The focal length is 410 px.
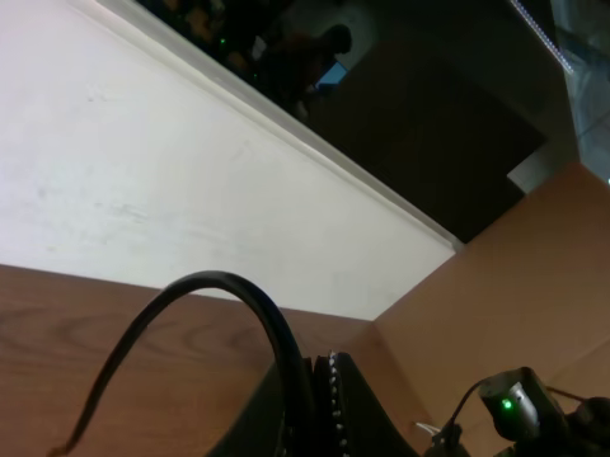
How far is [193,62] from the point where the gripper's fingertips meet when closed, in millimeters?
462

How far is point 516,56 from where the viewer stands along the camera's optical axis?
865mm

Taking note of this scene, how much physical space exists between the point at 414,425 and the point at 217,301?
0.646 metres

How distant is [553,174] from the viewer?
3.687 feet

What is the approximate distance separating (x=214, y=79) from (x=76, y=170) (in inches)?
7.92

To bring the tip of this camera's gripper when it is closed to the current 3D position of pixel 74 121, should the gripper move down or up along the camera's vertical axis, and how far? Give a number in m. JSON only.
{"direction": "up", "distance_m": 0.153}

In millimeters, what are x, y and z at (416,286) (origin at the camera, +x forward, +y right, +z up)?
(1300, 353, -183)

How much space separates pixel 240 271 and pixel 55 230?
345 mm

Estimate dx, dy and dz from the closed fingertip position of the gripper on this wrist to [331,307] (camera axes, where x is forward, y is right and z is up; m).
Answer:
(1.048, 0.072, -0.186)

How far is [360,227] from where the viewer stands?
0.898 meters

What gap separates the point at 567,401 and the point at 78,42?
1.206 metres

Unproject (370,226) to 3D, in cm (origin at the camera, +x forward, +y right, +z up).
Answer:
(91.3, 14.5, 0.4)

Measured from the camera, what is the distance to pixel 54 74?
0.417 meters

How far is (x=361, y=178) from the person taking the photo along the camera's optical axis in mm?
784

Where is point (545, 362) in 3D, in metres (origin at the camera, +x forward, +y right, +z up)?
(1.033, 0.615, -0.342)

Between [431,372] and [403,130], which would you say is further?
[431,372]

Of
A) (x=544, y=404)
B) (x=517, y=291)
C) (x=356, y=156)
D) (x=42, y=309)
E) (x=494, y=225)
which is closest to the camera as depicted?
(x=544, y=404)

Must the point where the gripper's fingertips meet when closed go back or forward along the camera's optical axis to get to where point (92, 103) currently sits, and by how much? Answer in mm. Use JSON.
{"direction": "forward", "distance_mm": 360}

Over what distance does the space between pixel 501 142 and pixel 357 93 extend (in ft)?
1.768

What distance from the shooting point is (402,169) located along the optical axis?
0.956 m

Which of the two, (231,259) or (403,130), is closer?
(231,259)

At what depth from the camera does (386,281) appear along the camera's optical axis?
117.7 centimetres

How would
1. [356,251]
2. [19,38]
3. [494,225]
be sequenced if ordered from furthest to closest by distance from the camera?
[494,225] → [356,251] → [19,38]

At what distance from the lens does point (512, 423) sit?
0.450m

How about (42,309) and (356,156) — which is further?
(356,156)

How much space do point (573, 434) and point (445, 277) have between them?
0.833 meters

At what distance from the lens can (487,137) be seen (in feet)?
3.376
